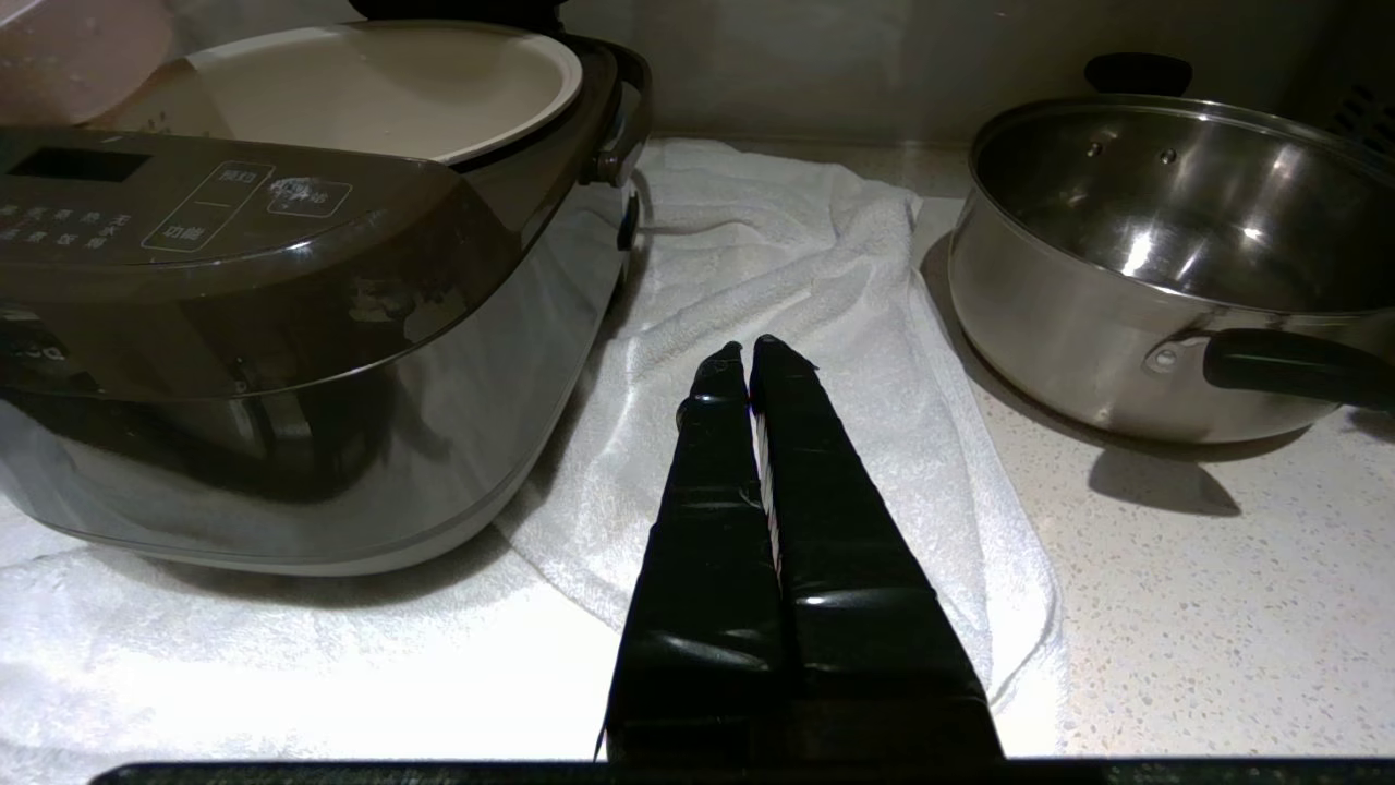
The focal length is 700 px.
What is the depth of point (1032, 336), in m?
0.401
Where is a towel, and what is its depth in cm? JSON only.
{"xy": [177, 661], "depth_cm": 31.6}
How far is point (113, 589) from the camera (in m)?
0.338
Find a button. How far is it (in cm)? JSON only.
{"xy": [307, 197], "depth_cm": 21.9}
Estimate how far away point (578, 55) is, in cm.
40.7
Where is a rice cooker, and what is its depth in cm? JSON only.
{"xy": [302, 312], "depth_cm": 21.2}
